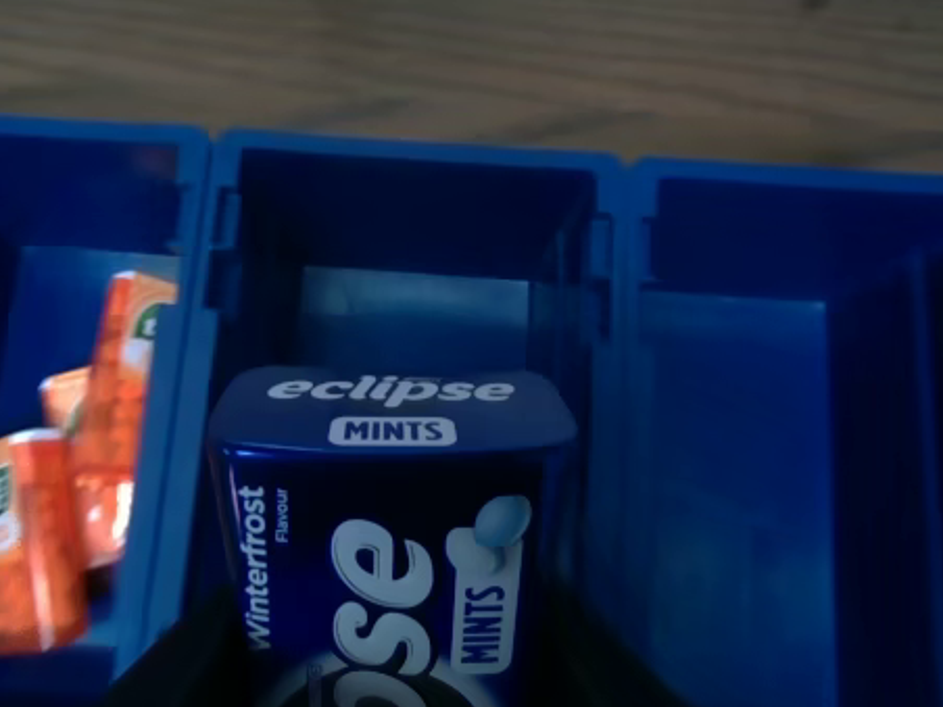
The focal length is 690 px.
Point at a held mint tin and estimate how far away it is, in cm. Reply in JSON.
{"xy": [391, 543], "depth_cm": 6.4}
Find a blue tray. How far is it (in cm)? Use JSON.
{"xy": [743, 459], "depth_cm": 22.7}
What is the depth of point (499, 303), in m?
0.236
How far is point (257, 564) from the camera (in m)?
0.065
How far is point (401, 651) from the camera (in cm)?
6.7
